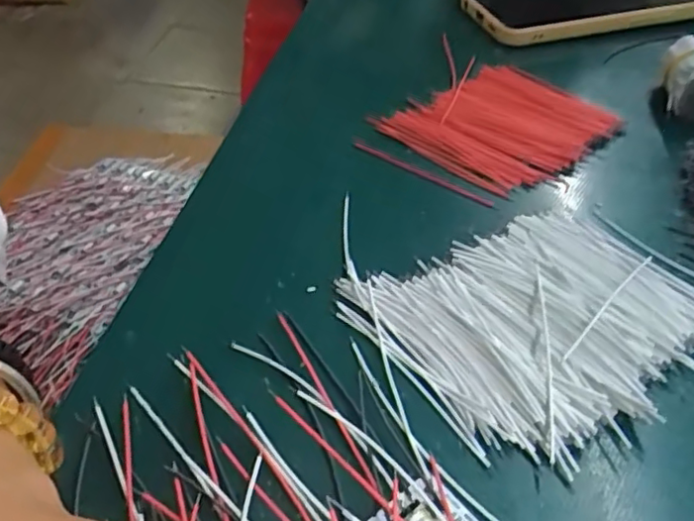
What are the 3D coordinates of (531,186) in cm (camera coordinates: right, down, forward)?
(9.2, -3.7, 30.9)

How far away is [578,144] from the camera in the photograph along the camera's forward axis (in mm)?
329

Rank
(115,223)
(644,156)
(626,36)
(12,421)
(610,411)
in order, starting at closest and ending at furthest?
(12,421) → (610,411) → (644,156) → (626,36) → (115,223)

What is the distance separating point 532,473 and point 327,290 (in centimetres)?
10.4

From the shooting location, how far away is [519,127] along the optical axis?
0.34 meters

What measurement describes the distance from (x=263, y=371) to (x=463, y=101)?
0.22 metres

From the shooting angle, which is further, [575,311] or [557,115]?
[557,115]

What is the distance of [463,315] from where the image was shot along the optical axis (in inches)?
9.38

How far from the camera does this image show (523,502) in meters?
0.19

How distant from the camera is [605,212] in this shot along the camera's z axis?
11.60 inches

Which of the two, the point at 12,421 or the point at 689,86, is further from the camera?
the point at 689,86

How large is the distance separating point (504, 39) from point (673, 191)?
0.607ft

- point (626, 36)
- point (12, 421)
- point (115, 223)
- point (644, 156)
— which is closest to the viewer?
point (12, 421)

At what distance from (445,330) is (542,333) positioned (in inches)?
1.41

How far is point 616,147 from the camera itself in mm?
340

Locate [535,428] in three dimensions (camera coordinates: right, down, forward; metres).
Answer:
(0.062, 0.055, 0.205)

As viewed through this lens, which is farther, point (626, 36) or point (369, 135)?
point (626, 36)

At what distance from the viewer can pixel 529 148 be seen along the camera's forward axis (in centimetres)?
33.0

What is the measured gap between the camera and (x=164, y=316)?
0.789ft

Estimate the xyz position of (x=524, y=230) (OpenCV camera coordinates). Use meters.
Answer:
(0.077, -0.013, 0.270)

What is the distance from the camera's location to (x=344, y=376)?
223mm

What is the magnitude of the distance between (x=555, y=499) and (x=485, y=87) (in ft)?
0.83

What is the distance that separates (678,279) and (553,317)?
0.07 m
